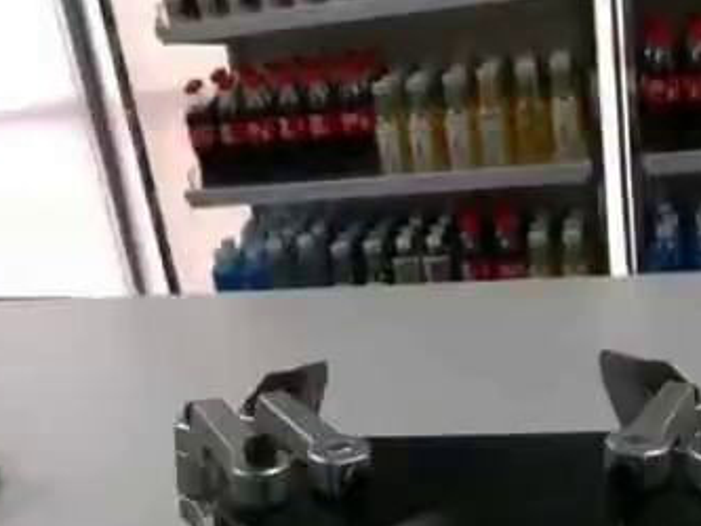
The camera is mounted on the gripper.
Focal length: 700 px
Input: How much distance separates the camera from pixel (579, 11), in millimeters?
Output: Looks like 1480 mm.
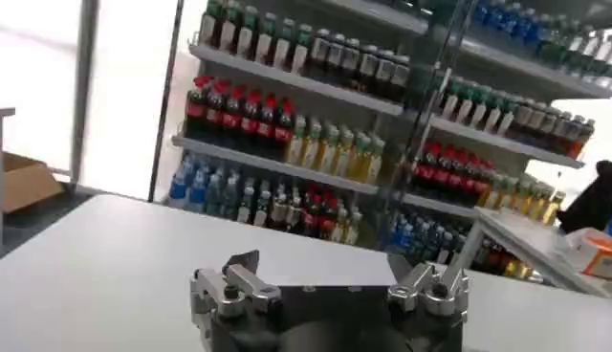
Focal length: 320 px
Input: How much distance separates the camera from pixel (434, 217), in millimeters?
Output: Looks like 1627 mm.
